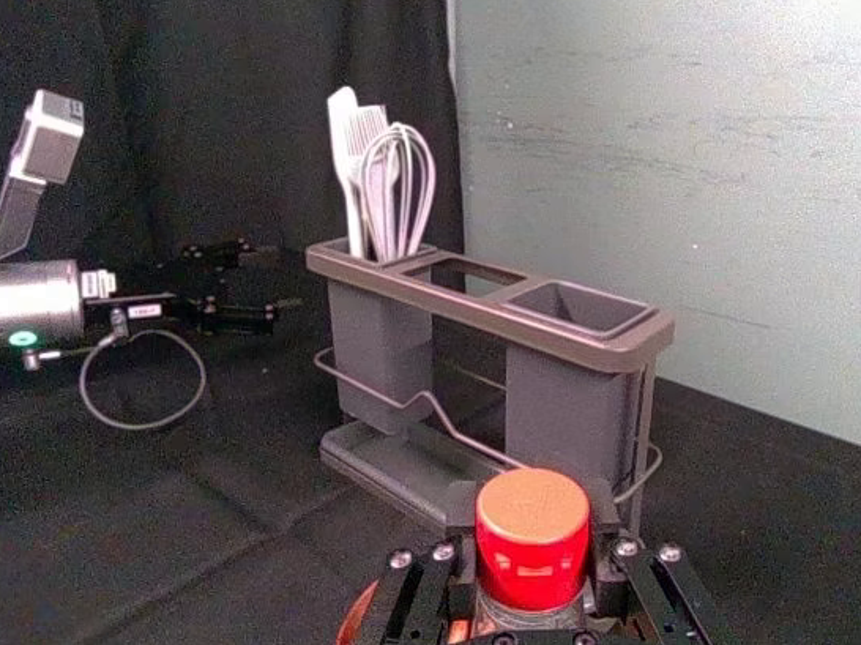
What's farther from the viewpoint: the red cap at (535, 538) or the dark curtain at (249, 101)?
The dark curtain
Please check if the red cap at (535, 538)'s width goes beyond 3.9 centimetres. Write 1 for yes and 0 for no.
0
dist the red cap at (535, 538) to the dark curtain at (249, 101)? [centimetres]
90.4 centimetres
